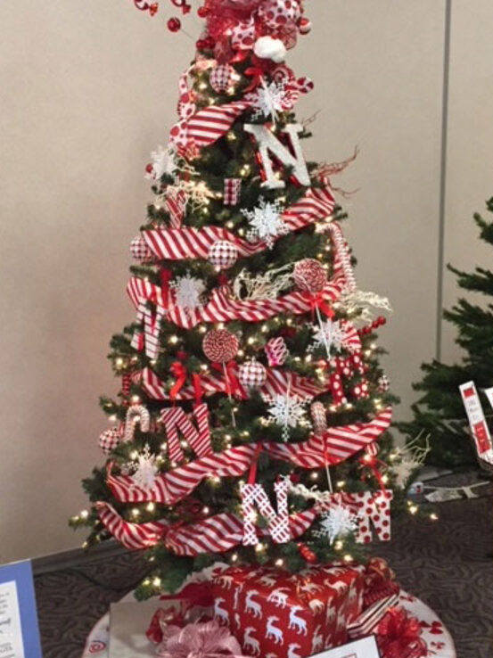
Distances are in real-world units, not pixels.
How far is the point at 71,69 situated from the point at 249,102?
0.94 m

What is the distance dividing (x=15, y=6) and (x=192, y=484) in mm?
1669

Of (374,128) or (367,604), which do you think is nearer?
(367,604)

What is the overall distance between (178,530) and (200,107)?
1.15 meters

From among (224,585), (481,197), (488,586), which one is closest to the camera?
(224,585)

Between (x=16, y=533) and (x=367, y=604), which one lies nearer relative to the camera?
(x=367, y=604)

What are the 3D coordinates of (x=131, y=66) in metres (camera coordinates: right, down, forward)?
(-0.41, -0.93, 3.14)

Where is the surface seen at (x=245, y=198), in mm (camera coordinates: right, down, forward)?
(-2, -352, 2393)

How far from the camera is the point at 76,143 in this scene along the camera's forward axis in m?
3.07

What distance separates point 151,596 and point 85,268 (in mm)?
1270

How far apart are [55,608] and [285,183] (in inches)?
63.0

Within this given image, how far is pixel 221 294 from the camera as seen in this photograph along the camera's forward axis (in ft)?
7.78

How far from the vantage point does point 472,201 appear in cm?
421

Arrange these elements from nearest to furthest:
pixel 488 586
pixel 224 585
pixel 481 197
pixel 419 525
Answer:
1. pixel 224 585
2. pixel 488 586
3. pixel 419 525
4. pixel 481 197

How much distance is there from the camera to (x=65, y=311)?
10.3 ft

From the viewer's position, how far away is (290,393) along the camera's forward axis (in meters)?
2.39

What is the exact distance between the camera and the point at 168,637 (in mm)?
2338

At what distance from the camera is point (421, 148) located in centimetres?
398

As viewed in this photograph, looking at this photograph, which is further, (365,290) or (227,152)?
(365,290)

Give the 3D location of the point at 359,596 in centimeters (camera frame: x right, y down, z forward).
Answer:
(32, 76, 252)

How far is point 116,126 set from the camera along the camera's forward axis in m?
3.15

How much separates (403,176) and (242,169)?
1.74 m

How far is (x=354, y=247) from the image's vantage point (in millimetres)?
3851
